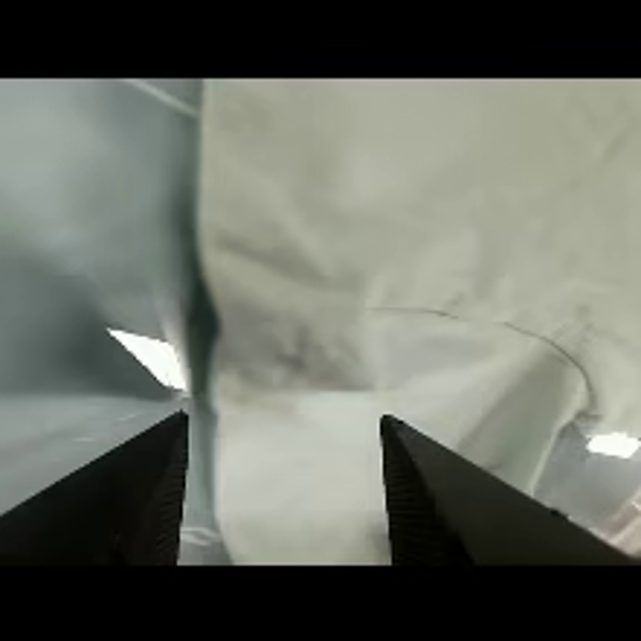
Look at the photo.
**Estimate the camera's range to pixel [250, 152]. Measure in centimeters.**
14.1 cm

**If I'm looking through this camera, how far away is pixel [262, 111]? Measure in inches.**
5.4 in

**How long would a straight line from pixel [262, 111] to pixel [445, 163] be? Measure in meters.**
0.059 m

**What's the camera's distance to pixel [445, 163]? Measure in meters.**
0.177 m

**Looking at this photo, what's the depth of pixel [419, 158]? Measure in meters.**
0.170 m

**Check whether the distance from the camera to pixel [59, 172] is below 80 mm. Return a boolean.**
false

